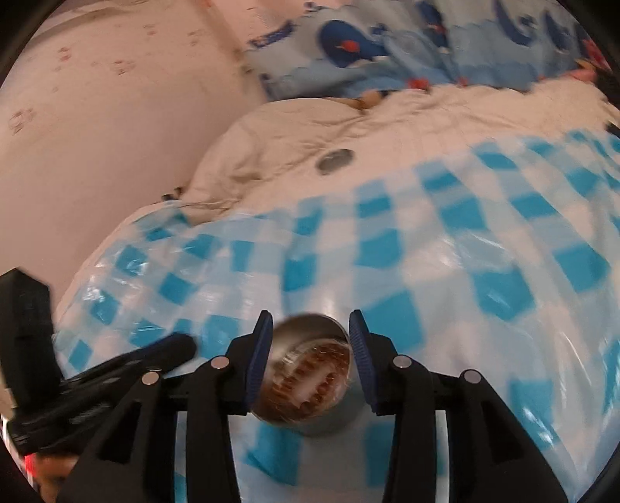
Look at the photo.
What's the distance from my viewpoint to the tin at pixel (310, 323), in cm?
19.9 centimeters
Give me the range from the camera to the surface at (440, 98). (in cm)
54.4 centimeters
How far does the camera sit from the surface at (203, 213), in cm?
59.2 centimeters
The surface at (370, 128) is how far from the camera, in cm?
61.5 centimeters
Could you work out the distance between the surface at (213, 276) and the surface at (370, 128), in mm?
594 millimeters
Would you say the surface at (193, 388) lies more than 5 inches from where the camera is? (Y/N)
N
